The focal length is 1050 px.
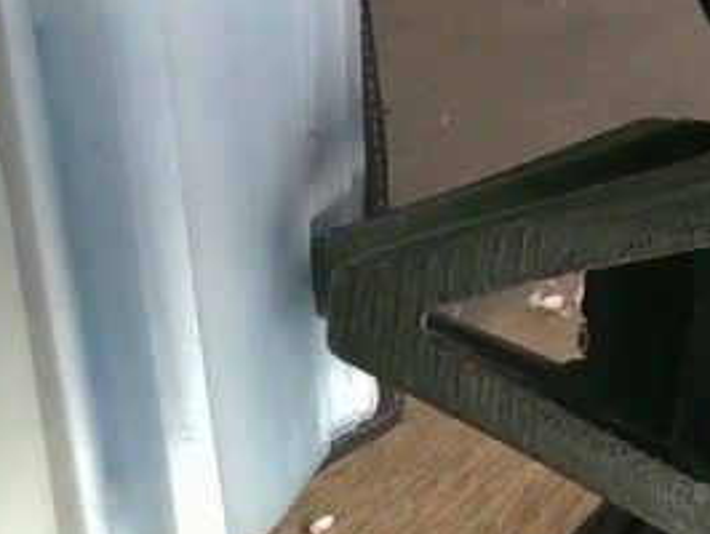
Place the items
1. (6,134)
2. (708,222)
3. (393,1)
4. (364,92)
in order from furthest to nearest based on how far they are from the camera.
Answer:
(393,1)
(364,92)
(708,222)
(6,134)

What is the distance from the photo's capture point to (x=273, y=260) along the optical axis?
16.9cm

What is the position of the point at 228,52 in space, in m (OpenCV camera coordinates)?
(-0.019, -0.033, 0.157)

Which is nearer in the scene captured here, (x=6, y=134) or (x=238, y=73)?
(x=6, y=134)

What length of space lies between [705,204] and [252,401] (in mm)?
73

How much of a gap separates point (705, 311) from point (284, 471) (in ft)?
0.234

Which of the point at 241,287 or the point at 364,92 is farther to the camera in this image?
the point at 364,92

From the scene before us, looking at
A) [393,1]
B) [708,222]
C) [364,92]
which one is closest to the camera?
[708,222]

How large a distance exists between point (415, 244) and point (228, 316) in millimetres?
31

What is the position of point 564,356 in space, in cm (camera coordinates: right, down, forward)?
(5.7, 2.4, 29.5)

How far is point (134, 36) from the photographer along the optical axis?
0.143 metres

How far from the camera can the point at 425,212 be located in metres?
0.185

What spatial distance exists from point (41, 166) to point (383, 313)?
0.188 ft

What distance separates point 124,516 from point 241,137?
59mm

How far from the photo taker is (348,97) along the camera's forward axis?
7.48 inches

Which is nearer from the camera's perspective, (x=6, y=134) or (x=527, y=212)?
(x=6, y=134)

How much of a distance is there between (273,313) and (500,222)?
1.53 inches

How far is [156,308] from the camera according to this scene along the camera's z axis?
147mm

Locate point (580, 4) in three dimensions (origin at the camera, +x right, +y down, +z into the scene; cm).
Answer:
(6.7, -7.9, 31.1)

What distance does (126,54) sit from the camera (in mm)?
144

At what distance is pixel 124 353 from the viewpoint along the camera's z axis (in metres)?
0.152

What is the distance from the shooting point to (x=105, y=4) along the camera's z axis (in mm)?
141

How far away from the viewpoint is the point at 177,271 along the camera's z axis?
14.9 centimetres
